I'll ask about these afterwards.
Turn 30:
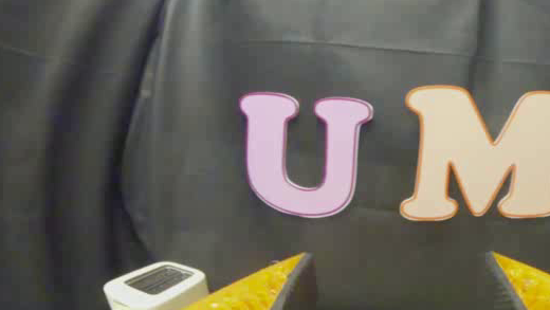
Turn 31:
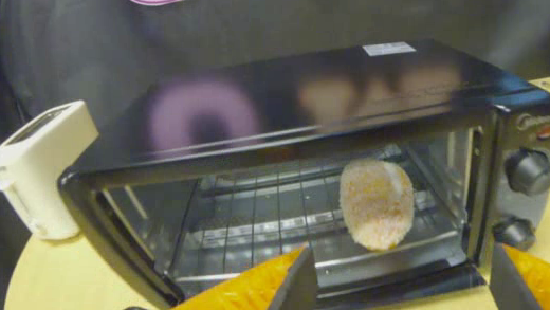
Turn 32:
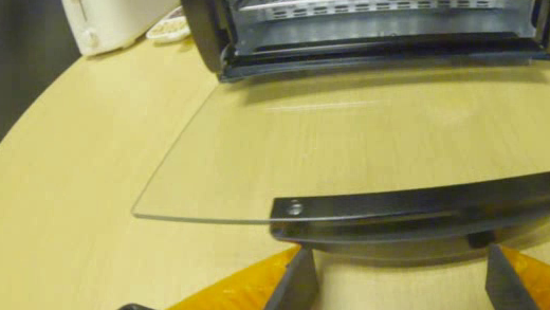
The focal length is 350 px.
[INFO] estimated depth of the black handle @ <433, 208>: 12.2 centimeters
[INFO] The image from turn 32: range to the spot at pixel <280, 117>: 25.8 centimeters
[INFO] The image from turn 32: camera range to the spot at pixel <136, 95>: 34.8 centimeters
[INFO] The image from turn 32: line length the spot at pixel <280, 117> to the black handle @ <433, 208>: 15.7 centimeters
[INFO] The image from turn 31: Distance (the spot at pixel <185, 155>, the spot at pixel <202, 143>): 1.5 centimeters
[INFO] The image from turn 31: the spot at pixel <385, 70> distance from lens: 25.2 centimeters
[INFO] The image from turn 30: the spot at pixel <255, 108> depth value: 75.3 centimeters
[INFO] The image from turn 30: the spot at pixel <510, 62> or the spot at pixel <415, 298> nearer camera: the spot at pixel <510, 62>
